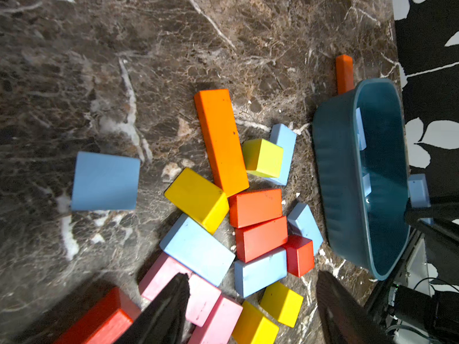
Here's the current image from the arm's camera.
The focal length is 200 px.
Confirm or deny: the orange bar at (213, 102) is wider than 6.2 cm. Answer yes or no. no
depth of the light-blue cube at (106, 175)
In centimetres, please. I'd say 11.0 cm.
dist the orange bar at (213, 102) to the light-blue cube at (106, 175) in centimetres? Straight line: 9.4 cm.
Give the depth of the orange bar at (213, 102) relative to the camera. In centimetres, please. It's about 16.7 cm away.
